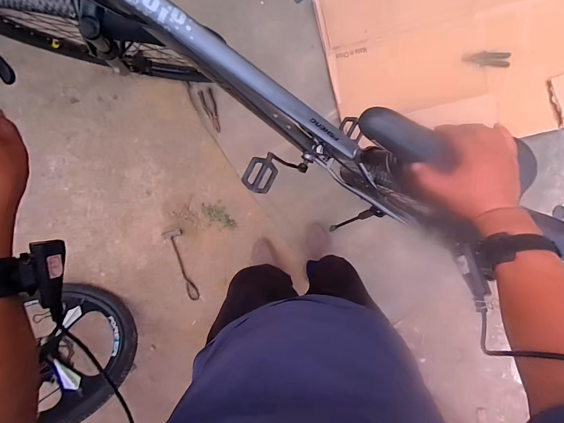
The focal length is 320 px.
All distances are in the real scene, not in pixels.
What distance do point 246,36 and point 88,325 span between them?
1259mm

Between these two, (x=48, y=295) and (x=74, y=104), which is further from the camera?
(x=74, y=104)

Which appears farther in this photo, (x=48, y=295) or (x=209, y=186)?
(x=209, y=186)

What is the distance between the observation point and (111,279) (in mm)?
1306

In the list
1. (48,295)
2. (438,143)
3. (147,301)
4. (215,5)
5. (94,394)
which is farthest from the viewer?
(147,301)

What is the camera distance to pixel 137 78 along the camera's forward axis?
1143 millimetres

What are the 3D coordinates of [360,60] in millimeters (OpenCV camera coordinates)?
(294, -560, 1174)

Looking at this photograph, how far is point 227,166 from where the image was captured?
1.266 meters

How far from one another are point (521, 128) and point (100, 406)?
1780 mm

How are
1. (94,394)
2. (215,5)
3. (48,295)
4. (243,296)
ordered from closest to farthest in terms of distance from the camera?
(48,295), (243,296), (94,394), (215,5)

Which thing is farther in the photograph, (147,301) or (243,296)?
(147,301)

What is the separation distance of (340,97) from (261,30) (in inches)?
14.80

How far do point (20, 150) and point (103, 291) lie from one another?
3.595 ft

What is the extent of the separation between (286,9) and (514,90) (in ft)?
3.020

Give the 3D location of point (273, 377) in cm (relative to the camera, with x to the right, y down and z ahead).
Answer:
(-0.8, 15.7, 30.2)

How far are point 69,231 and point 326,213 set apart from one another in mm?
998

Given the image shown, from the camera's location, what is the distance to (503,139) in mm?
419

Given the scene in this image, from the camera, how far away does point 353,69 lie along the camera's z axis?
118.2cm

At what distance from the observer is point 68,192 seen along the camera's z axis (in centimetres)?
126.9

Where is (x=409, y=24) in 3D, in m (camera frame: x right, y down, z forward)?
(0.460, -0.674, 1.133)

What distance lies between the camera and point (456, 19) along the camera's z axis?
1.129 meters

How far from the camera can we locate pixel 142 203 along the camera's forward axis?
50.35 inches

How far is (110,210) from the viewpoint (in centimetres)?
125.5
